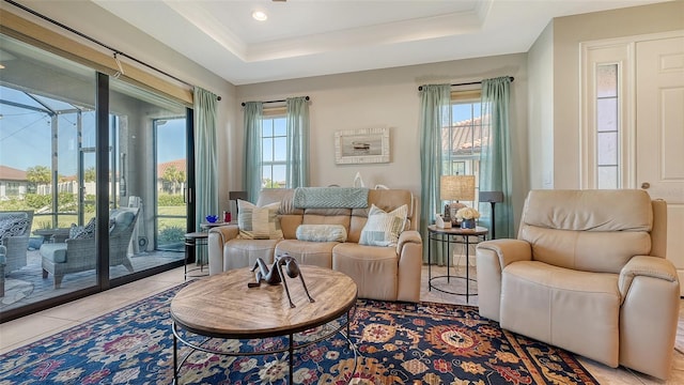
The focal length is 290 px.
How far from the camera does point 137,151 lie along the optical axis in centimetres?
331

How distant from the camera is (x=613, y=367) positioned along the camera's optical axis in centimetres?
156

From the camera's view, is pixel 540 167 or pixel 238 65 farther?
pixel 238 65

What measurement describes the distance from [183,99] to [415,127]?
2.94 meters

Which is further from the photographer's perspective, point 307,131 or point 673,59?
point 307,131

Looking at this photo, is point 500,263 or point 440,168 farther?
point 440,168

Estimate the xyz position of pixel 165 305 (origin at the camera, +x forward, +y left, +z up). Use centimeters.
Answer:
(244, 148, -94)

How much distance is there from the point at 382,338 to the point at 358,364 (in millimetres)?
329

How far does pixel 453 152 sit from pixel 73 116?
4042 mm

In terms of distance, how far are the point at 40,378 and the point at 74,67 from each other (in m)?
2.49

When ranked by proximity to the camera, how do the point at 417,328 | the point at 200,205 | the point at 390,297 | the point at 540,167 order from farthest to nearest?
the point at 200,205
the point at 540,167
the point at 390,297
the point at 417,328

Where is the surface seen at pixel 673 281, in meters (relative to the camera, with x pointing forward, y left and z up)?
(1.43, -1.62, -0.44)

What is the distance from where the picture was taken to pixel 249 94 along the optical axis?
14.9ft

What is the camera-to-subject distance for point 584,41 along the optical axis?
2768 mm

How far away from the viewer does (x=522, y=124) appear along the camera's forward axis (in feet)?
11.5

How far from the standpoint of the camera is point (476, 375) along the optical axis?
1.51 meters

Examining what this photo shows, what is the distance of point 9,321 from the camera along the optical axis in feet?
7.02

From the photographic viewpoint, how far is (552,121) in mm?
2883

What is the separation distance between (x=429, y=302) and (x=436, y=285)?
0.55 metres

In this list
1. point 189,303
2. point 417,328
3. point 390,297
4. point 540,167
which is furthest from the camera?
point 540,167

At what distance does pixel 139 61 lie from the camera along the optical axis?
303cm

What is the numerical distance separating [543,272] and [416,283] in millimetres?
913

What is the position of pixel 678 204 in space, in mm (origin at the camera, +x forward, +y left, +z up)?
(2572, -2964, -108)
